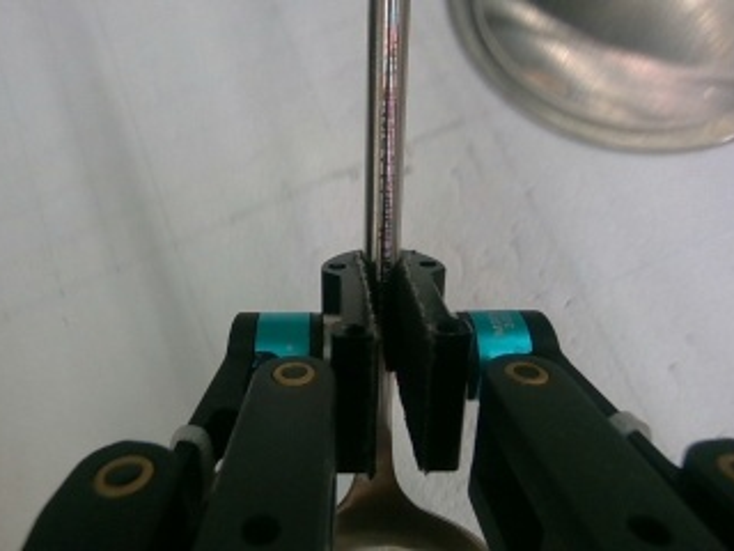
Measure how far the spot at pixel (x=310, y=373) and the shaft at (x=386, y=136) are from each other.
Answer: 4.9 cm.
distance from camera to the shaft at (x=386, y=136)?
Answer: 9.4 cm.
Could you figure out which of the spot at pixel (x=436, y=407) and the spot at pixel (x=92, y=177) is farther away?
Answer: The spot at pixel (x=92, y=177).
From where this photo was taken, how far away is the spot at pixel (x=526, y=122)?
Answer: 19.2 cm.
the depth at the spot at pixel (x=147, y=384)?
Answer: 17.4 cm.
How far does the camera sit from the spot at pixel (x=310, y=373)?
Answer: 6.8 cm.
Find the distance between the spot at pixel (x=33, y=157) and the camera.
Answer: 19.4 cm.
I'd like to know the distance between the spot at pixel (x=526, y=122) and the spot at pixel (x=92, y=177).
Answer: 17.0 cm.
